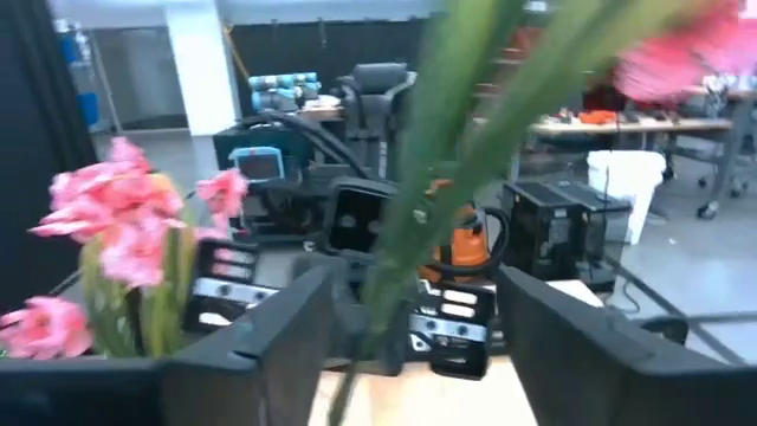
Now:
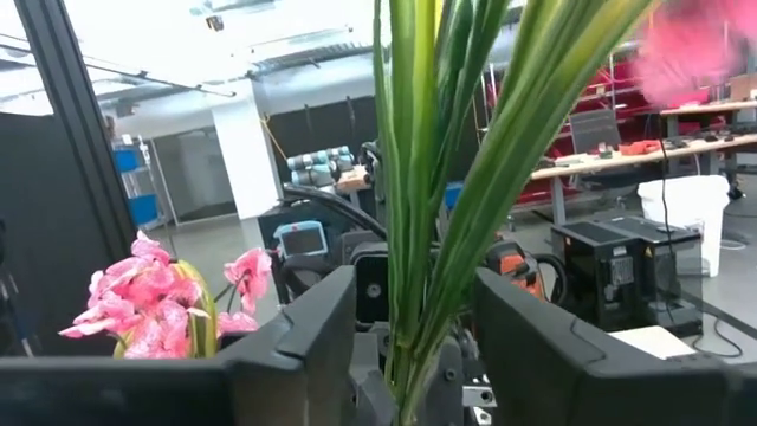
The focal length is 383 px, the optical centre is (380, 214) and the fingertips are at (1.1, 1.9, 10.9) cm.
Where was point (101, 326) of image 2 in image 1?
[73, 227]
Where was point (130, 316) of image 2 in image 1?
[105, 220]
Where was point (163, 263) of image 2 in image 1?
[141, 171]
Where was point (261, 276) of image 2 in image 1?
[236, 196]
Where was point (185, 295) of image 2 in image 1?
[162, 206]
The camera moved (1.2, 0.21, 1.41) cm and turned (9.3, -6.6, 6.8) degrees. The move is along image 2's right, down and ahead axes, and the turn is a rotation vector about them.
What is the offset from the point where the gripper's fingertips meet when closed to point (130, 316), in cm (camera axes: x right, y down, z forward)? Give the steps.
Match in image 1: (105, 220)
Lens distortion: small
Corrected for the turn = (105, 220) rotated by (-9.3, 6.6, -6.8) degrees = (168, 309)
Parallax in x = 168 - 130 = 38 px
Pixels from centre = 168 - 380 = -212 px
Depth = (focal length * move right - pixels from centre * move ahead) / parallax = (383 * 1.2 - (-212) * 1.41) / 38 = (459.6 - (-298.92)) / 38 = 758.52 / 38 = 20.0 cm
Right of the camera: about -13.2 cm
Down from the camera: about 5.4 cm
From the fingertips = (right, down, depth) - fingertips = (-13.2, 5.4, 20.0) - (1.1, 1.9, 10.9) = (-14.3, 3.5, 9.1) cm
Between the fingers? no
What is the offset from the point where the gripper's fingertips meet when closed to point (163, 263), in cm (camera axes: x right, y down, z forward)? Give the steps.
Match in image 1: (141, 171)
Lens distortion: small
Corrected for the turn = (141, 171) rotated by (-9.3, 6.6, -6.8) degrees = (199, 258)
Parallax in x = 199 - 163 = 36 px
Pixels from centre = 199 - 380 = -181 px
Depth = (focal length * move right - pixels from centre * move ahead) / parallax = (383 * 1.2 - (-181) * 1.41) / 36 = (459.6 - (-255.21)) / 36 = 714.81 / 36 = 19.9 cm
Right of the camera = (x - centre x) * depth / focal length = (163 - 380) * 19.9 / 383 = -11.3 cm
Down from the camera = (y - centre y) * depth / focal length = (263 - 214) * 19.9 / 383 = 2.5 cm
From the fingertips = (right, down, depth) - fingertips = (-11.3, 2.5, 19.9) - (1.1, 1.9, 10.9) = (-12.4, 0.6, 9.0) cm
Between the fingers? no
